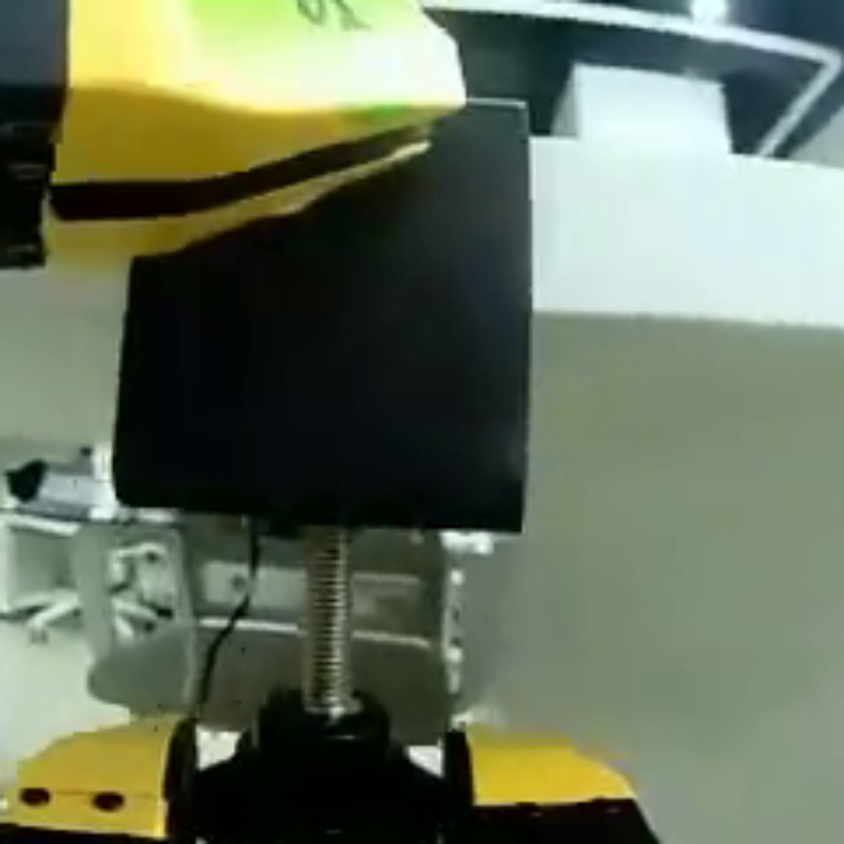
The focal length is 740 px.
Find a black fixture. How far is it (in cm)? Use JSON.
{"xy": [334, 362], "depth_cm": 8.4}
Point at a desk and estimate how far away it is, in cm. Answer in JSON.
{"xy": [824, 264], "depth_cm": 8.3}
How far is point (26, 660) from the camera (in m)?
2.278
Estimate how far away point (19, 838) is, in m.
0.069
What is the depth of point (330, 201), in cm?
8.6
